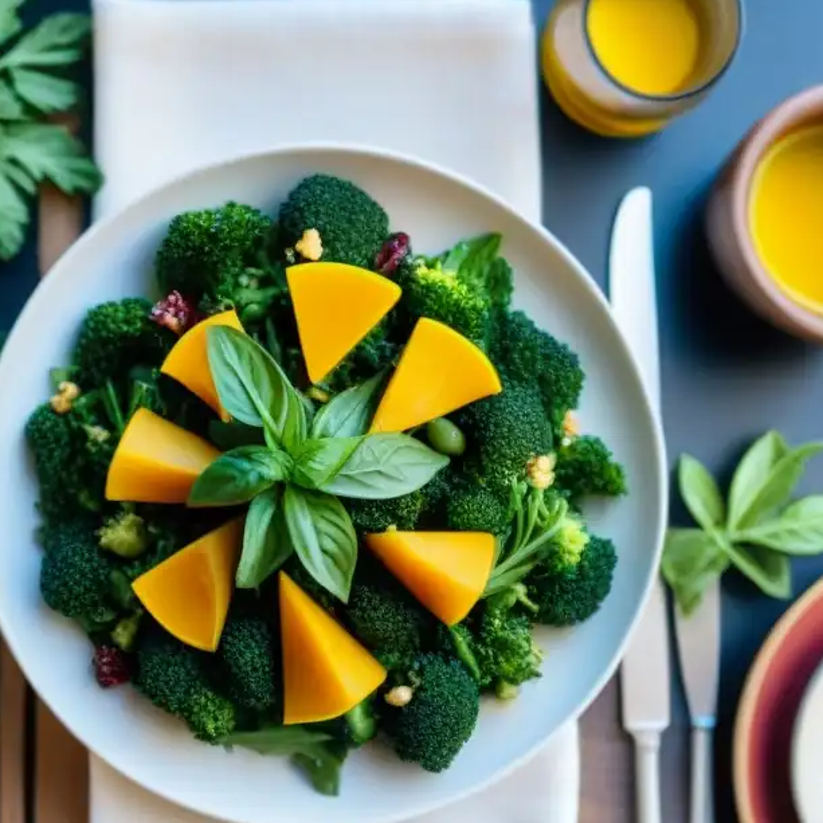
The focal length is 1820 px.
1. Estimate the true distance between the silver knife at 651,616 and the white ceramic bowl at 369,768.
It comes to 119 millimeters.
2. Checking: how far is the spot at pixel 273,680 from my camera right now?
The spot at pixel 273,680 sits about 607 millimeters away.
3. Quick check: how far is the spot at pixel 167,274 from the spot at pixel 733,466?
I'd say 225 millimeters.
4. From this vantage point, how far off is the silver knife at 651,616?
The depth is 662 millimeters.
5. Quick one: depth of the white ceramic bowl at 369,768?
Close to 632 millimeters.
